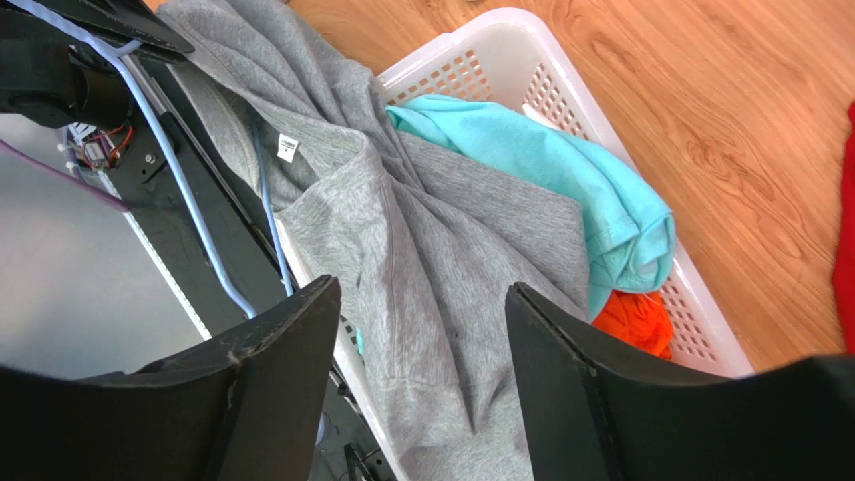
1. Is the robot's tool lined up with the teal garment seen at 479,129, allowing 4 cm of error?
No
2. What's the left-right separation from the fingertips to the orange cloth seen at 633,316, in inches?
right: 7
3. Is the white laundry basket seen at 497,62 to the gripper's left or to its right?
right
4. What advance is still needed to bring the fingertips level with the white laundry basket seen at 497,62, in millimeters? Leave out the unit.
251
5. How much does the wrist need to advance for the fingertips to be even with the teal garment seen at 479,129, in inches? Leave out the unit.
7
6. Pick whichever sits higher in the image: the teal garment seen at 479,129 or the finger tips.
The teal garment seen at 479,129
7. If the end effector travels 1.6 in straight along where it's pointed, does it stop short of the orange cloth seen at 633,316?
Yes
